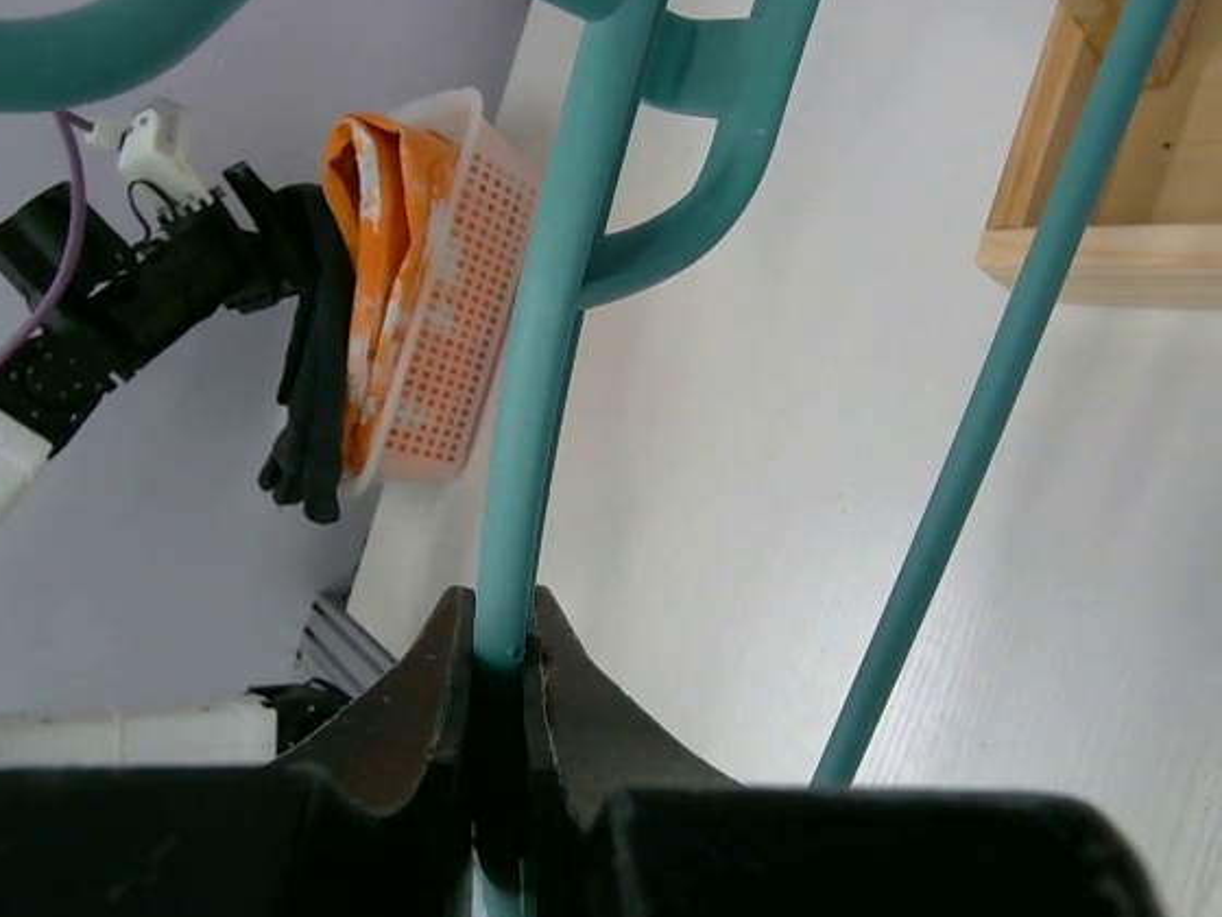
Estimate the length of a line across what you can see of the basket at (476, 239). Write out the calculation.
Real span ~ 31.8 cm
Edge pixels: (425, 481), (473, 91)
Span in pixels = sqrt((473 - 425)**2 + (481 - 91)**2) = 393 px
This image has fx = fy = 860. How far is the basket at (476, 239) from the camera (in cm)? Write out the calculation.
Depth = focal length * real span / span in pixels = 860 * 31.8 / 393 = 69.6 cm
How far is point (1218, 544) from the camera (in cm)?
31.9
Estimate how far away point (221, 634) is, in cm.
92.4
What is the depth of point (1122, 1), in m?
0.331
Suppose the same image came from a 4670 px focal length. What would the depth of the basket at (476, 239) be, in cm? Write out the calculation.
Depth = focal length * real span / span in pixels = 4670 * 31.8 / 393 = 377.9 cm
